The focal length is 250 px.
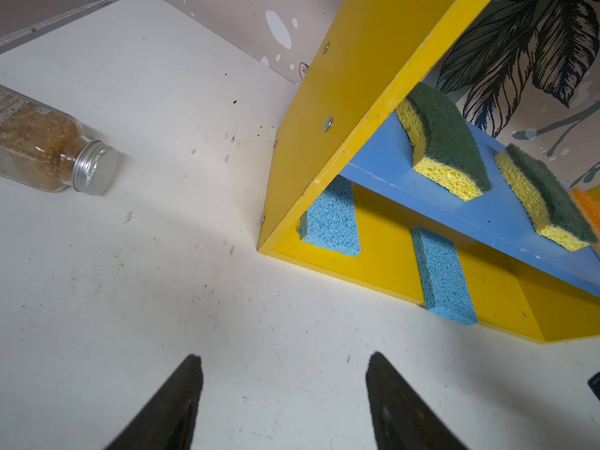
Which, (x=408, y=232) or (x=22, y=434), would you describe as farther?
(x=408, y=232)

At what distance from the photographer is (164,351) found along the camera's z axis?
0.19 m

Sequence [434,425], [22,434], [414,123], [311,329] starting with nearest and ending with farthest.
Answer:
[434,425]
[22,434]
[414,123]
[311,329]

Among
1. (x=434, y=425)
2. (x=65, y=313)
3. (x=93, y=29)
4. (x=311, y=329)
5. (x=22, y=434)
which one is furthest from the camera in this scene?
(x=93, y=29)

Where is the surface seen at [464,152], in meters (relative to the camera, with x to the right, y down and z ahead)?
(0.130, -0.054, 0.211)

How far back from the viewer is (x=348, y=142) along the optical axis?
15.8 centimetres

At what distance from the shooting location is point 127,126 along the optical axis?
26.4cm

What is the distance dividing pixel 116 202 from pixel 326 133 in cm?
19.8

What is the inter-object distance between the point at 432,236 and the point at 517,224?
14.0 cm

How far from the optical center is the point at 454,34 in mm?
115

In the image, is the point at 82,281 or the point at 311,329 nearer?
the point at 82,281

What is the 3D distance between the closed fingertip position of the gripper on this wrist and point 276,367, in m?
0.15

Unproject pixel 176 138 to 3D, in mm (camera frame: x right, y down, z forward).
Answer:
(-147, -97, 289)

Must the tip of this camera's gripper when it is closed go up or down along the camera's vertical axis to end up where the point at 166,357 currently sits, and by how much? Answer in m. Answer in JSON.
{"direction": "down", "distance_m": 0.046}

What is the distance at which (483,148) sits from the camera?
1.099 ft

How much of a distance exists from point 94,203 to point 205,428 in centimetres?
19.7

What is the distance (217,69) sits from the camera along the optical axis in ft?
1.28

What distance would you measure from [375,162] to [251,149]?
203 mm

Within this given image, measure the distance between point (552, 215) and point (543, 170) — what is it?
0.08 meters

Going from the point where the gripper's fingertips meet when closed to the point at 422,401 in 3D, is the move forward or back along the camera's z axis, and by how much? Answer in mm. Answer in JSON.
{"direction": "back", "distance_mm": 22}

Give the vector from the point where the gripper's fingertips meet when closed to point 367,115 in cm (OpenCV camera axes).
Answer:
(4.5, -10.7, 4.9)

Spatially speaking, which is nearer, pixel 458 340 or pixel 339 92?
pixel 339 92

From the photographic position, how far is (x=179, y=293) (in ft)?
0.70

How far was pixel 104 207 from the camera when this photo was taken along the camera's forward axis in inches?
8.47

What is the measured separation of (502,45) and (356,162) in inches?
18.62

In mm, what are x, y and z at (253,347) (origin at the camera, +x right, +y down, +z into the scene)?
(-42, 102, 225)

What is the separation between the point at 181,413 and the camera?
0.247 feet
